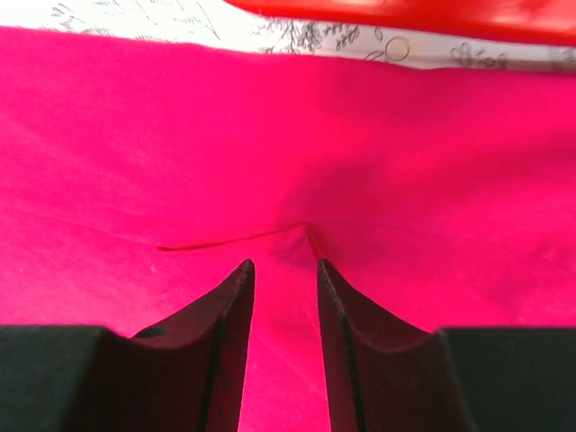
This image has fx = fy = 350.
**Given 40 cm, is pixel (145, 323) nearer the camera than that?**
Yes.

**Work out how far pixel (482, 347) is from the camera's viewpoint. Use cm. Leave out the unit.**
3.3

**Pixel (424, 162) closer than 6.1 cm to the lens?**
No.

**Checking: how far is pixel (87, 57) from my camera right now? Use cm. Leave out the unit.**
17.7

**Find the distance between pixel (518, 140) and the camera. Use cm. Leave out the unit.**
13.5

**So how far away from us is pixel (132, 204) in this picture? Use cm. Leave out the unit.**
20.1

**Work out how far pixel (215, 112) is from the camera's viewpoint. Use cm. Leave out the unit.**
16.7

